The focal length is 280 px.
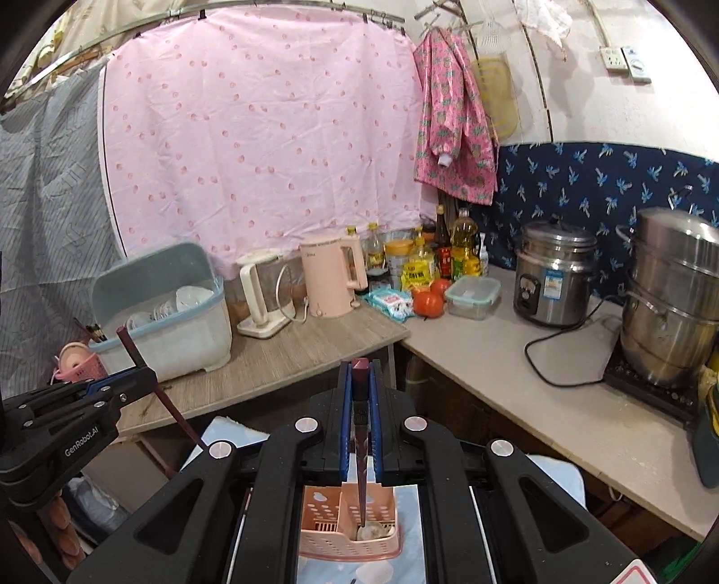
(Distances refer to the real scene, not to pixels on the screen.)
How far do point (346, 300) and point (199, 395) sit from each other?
0.495 m

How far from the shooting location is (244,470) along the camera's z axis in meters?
0.060

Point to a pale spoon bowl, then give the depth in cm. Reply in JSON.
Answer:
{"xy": [370, 532], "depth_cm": 27.3}

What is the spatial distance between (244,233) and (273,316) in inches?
10.78

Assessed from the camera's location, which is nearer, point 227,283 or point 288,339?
point 288,339

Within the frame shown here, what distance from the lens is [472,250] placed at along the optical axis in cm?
91.9

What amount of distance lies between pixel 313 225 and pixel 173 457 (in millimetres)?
881

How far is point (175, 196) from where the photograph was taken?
0.641 meters

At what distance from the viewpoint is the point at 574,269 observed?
53.3cm

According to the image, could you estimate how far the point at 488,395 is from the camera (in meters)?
0.487

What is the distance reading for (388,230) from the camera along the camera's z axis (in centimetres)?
107.5

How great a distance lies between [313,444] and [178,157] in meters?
0.863

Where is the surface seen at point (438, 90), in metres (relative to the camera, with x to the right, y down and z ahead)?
(0.278, -0.764, 0.766)

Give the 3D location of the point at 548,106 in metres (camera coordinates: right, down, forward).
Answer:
(0.682, -0.714, 0.648)

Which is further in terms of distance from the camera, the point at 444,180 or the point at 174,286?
the point at 444,180

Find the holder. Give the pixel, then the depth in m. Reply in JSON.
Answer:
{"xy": [348, 526], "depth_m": 0.257}

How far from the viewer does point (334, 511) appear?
0.956 ft

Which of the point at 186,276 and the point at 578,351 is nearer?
the point at 578,351

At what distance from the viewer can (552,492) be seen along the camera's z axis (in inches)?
1.65
